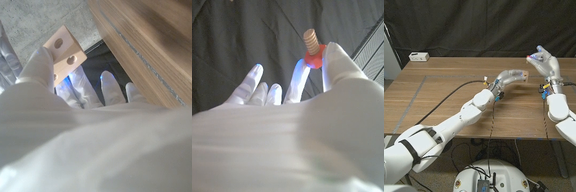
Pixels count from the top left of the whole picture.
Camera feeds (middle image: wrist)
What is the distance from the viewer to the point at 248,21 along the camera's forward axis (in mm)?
501

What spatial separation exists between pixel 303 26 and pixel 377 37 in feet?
4.21

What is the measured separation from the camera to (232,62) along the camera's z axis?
20.51 inches

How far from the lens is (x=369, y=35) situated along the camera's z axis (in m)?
0.85

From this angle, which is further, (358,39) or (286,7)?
(358,39)

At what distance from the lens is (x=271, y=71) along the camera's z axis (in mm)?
620

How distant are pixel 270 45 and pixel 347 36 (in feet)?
1.62

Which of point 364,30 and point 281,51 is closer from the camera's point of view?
point 281,51

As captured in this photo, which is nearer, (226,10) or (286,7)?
(226,10)

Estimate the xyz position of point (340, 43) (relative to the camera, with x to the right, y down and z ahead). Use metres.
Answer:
(0.312, -0.290, 0.772)

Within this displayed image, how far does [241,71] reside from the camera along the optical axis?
55.2 centimetres

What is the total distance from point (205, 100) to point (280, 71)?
392 millimetres

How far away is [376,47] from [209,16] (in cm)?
167.3

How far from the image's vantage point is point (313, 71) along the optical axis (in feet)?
2.44

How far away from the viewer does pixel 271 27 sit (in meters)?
0.55

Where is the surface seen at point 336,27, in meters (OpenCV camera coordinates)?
(0.266, -0.359, 0.718)

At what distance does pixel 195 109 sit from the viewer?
51.2 cm

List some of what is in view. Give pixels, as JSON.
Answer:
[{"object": "screw", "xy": [312, 48]}]
